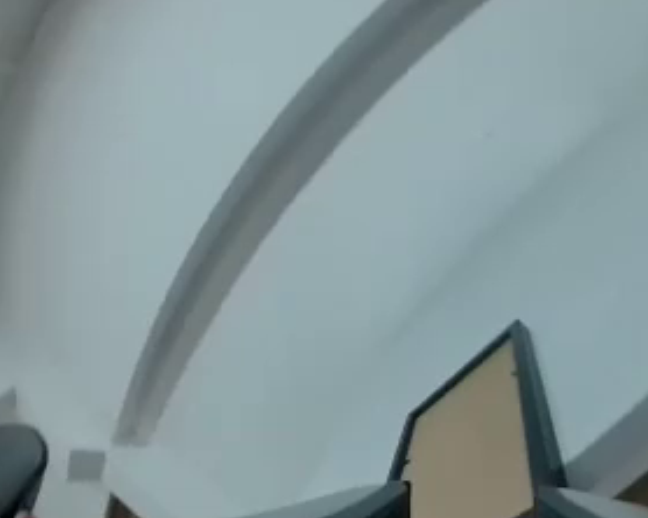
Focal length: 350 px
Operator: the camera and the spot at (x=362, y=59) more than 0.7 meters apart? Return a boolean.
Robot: true
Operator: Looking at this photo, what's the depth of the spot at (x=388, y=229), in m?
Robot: about 1.15 meters
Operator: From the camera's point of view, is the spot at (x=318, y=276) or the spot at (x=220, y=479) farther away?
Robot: the spot at (x=220, y=479)
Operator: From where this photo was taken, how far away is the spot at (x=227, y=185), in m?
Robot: about 1.22 meters
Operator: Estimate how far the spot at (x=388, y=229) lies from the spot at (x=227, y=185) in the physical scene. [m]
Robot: about 0.54 meters
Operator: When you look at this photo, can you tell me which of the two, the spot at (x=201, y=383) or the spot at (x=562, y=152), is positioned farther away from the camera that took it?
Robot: the spot at (x=201, y=383)
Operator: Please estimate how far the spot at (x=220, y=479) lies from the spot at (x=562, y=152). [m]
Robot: about 2.09 meters
